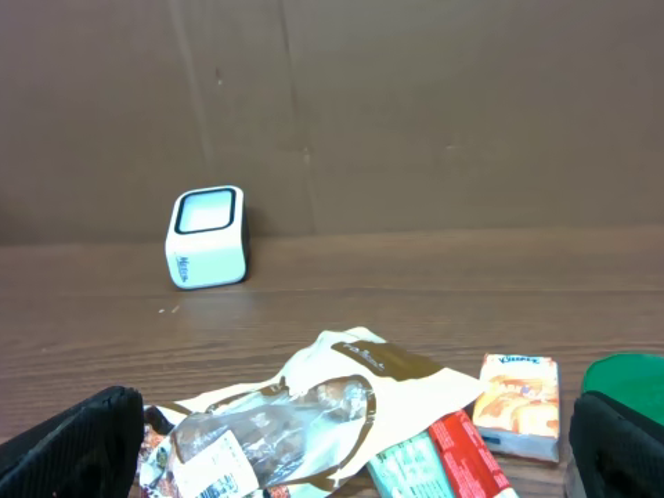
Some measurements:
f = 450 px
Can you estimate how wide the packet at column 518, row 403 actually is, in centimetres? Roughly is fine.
5 cm
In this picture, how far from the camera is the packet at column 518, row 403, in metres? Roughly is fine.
0.30 m
